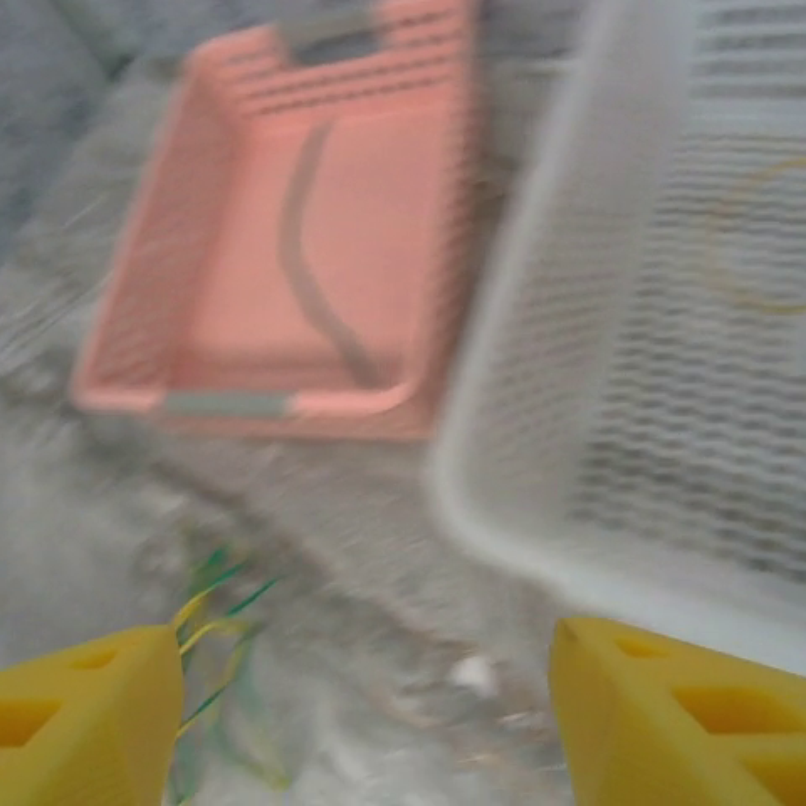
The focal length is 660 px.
- what side of the gripper is the pink basket at x=286, y=294 on, horizontally speaking, in this image?
- Left.
- To put the white basket at x=664, y=445 at the pink basket at x=286, y=294, which way in the frame must it move? Answer with up or down.
- Up.
- Would the white basket at x=664, y=445 need to move right or left in this photo to end up aligned with the gripper?
- Left.
